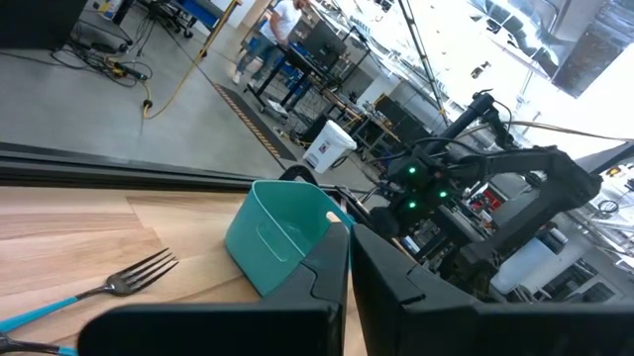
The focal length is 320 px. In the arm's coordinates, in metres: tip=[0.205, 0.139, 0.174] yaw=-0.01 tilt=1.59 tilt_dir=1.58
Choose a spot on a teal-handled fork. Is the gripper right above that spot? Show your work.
Teal-handled fork: at (126, 282)
Going straight down, the gripper lands: below the image
Gap right in the image ~ -0.061 m
Gap up in the image ~ 0.114 m
Image right, in the arm's axes = (cos(yaw), sin(yaw)) = (cos(-0.01), sin(-0.01)) = (1.000, -0.010)
Image up, in the arm's axes = (-sin(yaw), cos(yaw)) = (0.010, 1.000)
Move = gap right * image right + gap up * image up = -0.061 * (1.000, -0.010) + 0.114 * (0.010, 1.000) = (-0.060, 0.115) m
New position = tip + move = (0.205, 0.139) + (-0.060, 0.115) = (0.145, 0.254) m
Distance to move = sqrt((-0.060)**2 + 0.115**2) = 0.130 m
Lined up (within 0.02 m)? 0.130 >= 0.02, so no
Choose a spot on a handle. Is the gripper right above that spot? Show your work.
Handle: at (18, 321)
Going straight down, the gripper lands: below the image
Gap right in the image ~ -0.091 m
Gap up in the image ~ 0.052 m
Image right, in the arm's axes = (cos(yaw), sin(yaw)) = (cos(-0.01), sin(-0.01)) = (1.000, -0.010)
Image up, in the arm's axes = (-sin(yaw), cos(yaw)) = (0.010, 1.000)
Move = gap right * image right + gap up * image up = -0.091 * (1.000, -0.010) + 0.052 * (0.010, 1.000) = (-0.090, 0.053) m
New position = tip + move = (0.205, 0.139) + (-0.090, 0.053) = (0.115, 0.192) m
Distance to move = sqrt((-0.090)**2 + 0.053**2) = 0.104 m
Lined up (within 0.02 m)? 0.104 >= 0.02, so no
